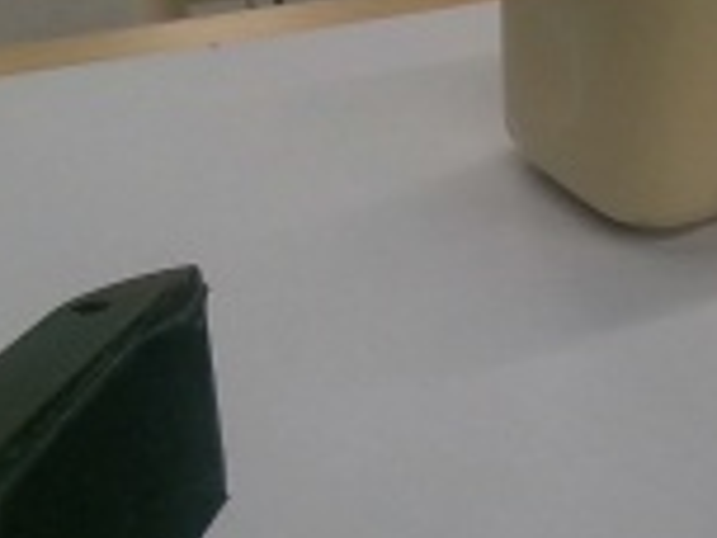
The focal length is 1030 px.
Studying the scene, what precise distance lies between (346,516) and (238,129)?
7.79 inches

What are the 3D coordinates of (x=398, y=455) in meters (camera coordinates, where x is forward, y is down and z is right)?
(0.225, 0.041, 0.009)

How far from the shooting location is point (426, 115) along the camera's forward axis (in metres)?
0.378

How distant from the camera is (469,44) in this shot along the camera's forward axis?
0.439 m

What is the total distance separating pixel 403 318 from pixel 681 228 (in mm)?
90

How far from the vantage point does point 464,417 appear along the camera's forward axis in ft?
0.766

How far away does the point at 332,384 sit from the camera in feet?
0.816

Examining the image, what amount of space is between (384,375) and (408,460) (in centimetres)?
3.1

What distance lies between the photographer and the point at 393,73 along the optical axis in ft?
1.365

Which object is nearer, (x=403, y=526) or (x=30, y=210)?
(x=403, y=526)

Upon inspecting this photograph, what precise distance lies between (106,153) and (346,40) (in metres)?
0.128

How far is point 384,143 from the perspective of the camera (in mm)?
359

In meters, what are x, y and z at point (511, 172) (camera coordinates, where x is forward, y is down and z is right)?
(0.333, -0.032, 0.051)

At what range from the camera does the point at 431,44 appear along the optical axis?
442mm

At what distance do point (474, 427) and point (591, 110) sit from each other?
9.9 cm

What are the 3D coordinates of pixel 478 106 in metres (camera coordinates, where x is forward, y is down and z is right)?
(0.382, -0.060, 0.046)

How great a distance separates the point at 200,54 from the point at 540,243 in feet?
0.681

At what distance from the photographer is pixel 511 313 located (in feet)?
0.874

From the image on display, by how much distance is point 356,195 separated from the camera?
0.329 metres
